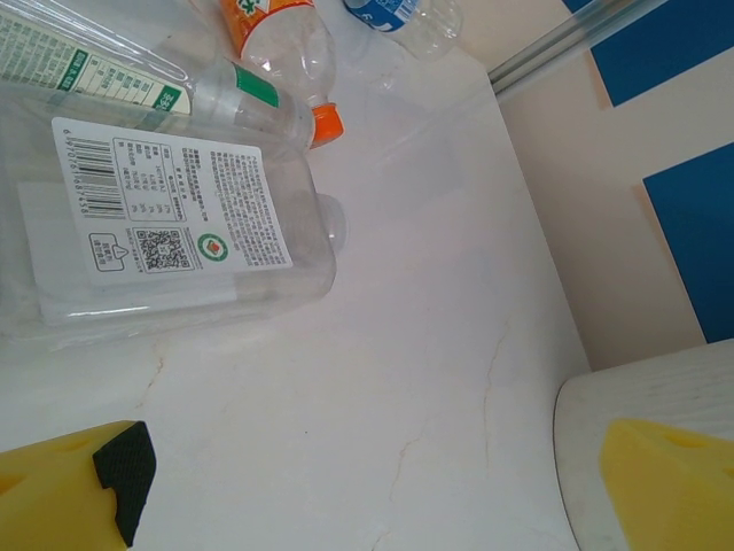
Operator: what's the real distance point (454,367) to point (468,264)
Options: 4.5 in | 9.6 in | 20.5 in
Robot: 4.5 in
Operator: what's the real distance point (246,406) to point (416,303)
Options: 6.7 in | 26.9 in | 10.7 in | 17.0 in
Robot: 6.7 in
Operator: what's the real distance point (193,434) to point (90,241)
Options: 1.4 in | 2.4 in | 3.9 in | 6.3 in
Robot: 3.9 in
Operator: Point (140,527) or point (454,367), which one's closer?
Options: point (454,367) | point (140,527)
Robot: point (140,527)
